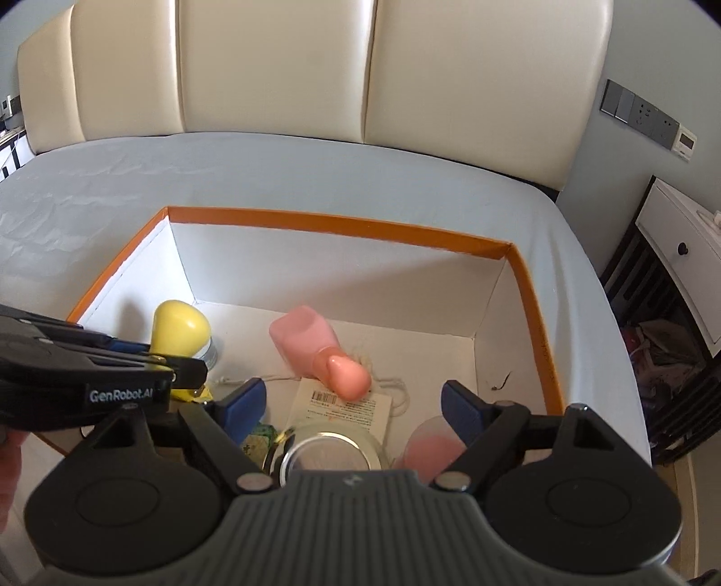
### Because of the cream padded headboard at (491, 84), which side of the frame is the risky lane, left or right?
right

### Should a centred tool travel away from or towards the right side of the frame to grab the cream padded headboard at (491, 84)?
towards

